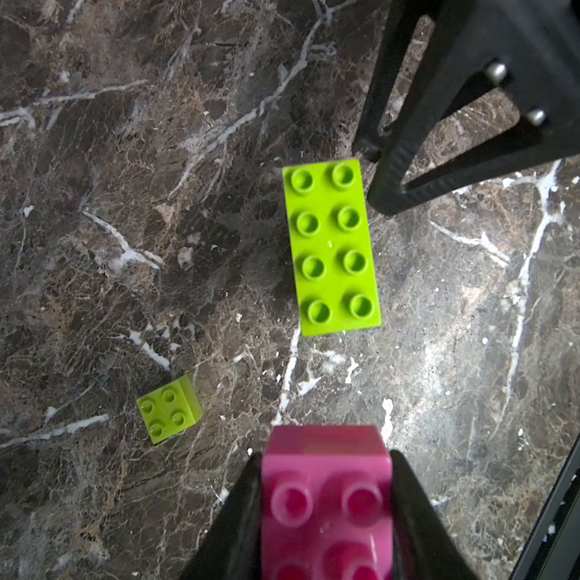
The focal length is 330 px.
<question>which direction in depth does the pink brick at (x=325, y=464) travel to get to the lime green brick at (x=325, y=200): farther from the camera or closer to it?</question>
<answer>Farther</answer>
<question>To put the pink brick at (x=325, y=464) at the lime green brick at (x=325, y=200), which way in the frame must it move? Answer with up or down.</question>
<answer>Up</answer>
<question>The gripper's maximum opening is 8 centimetres. Is the lime green brick at (x=325, y=200) narrow enough to go between the fingers?</question>
<answer>Yep</answer>
